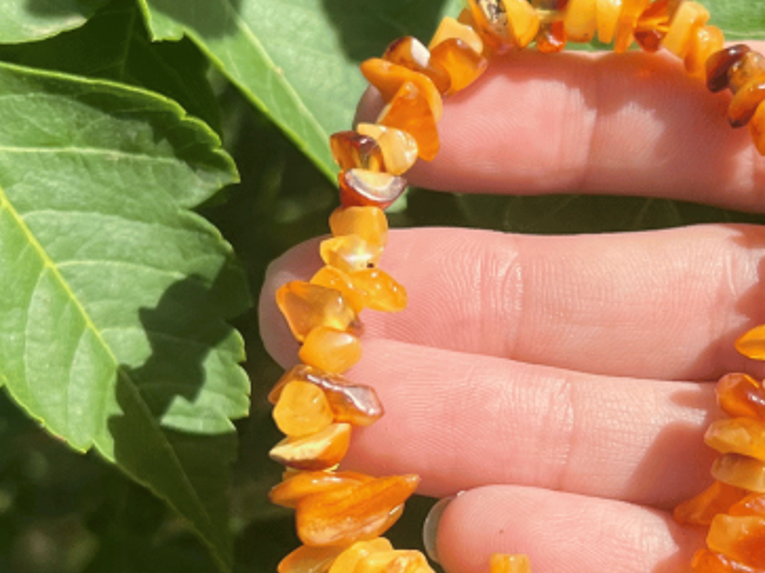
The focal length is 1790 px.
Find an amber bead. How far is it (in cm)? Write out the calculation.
Position in the image: (352, 510)
Endpoints: (296, 529), (416, 485)
Size in the image = √((416 - 296)² + (529 - 485)²) = 128 px
Actual size ≈ 1.5 cm
Depth = focal length × actual size / size in the image = 1790 × 1.5 / 128 = 21.0 cm
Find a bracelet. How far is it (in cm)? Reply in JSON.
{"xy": [744, 401], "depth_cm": 21.0}
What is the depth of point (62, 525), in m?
0.247
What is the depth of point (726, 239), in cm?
22.5
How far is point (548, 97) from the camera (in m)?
0.221
